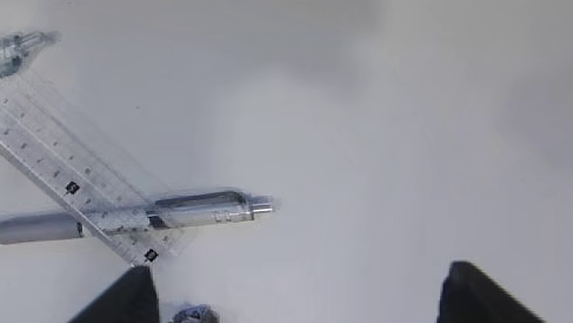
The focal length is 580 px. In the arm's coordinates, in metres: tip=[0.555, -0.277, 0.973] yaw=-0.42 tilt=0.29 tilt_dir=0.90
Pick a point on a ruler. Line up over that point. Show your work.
Ruler: at (8, 110)
Going straight down, the gripper lands at: (264, 158)
Gap right in the picture: about -0.122 m
Gap up in the picture: about 0.026 m
Picture right, in the arm's axes = (cos(yaw), sin(yaw)) = (cos(-0.42), sin(-0.42)) = (0.913, -0.408)
Picture up, in the arm's axes = (-sin(yaw), cos(yaw)) = (0.408, 0.913)
Move = gap right * picture right + gap up * picture up = -0.122 * (0.913, -0.408) + 0.026 * (0.408, 0.913) = (-0.101, 0.074) m
Goal = tip + move = (0.555, -0.277) + (-0.101, 0.074) = (0.454, -0.203) m
Distance to move = sqrt((-0.101)^2 + 0.074^2) = 0.125 m
Lined up to begin with (within 0.02 m)? 0.125 >= 0.02, so no
